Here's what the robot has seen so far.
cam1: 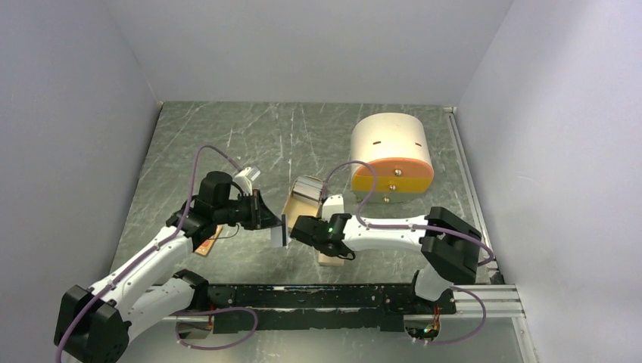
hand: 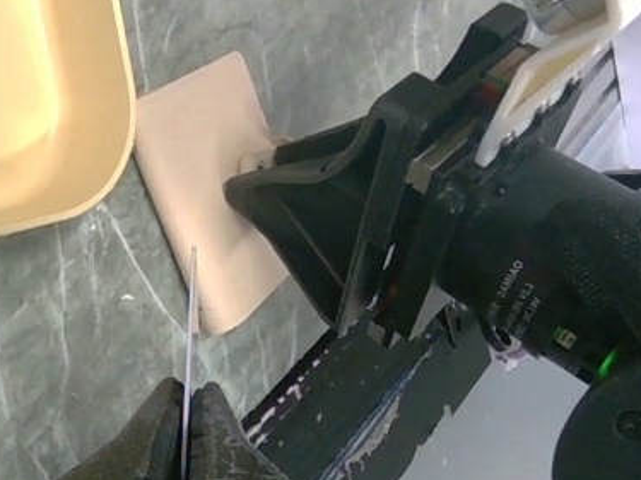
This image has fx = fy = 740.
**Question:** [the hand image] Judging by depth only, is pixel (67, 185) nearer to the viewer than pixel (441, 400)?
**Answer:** yes

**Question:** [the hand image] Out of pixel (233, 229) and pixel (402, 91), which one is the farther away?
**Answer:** pixel (233, 229)

